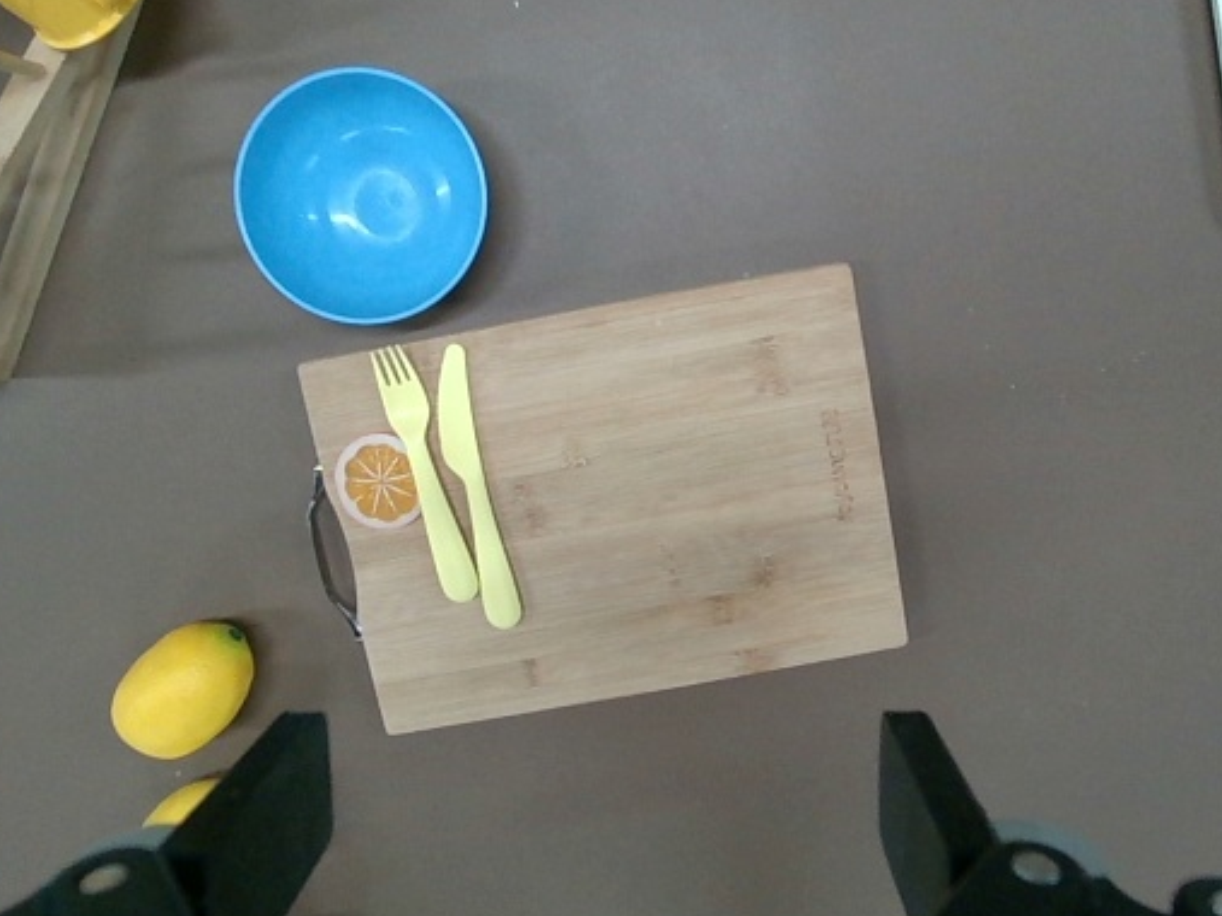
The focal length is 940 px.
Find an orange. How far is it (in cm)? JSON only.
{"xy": [377, 488], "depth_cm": 55.4}
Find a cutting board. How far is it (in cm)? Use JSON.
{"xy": [683, 439], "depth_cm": 55.3}
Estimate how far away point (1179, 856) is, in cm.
60.5
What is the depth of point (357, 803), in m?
0.60
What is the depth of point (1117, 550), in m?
0.58
